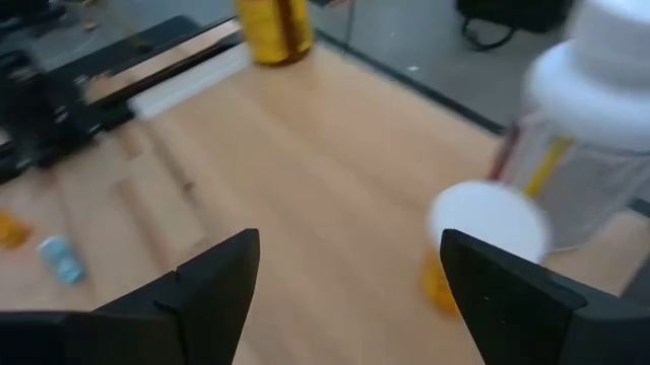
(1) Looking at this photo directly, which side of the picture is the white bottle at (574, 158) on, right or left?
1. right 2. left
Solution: 1
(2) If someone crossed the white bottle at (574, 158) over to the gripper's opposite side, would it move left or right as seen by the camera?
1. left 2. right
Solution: 1
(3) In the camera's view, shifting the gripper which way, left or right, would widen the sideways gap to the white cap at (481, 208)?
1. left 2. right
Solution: 1
